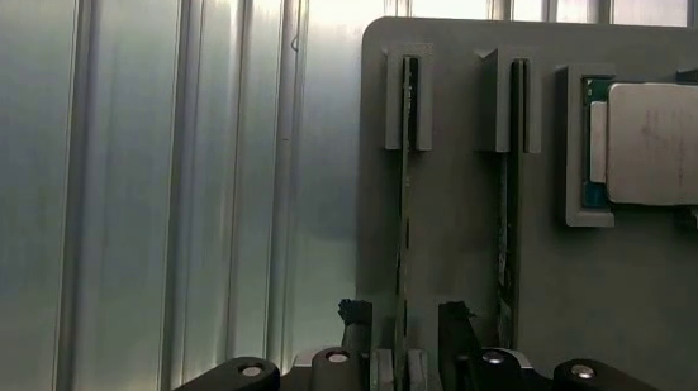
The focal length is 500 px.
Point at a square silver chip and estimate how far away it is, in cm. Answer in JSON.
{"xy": [660, 146], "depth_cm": 17.3}
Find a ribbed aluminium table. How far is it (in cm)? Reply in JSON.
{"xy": [167, 138], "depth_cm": 19.1}
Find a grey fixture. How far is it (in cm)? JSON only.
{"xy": [457, 241], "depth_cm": 18.4}
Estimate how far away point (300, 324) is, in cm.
18.9
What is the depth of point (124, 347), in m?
0.189
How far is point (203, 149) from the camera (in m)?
0.192
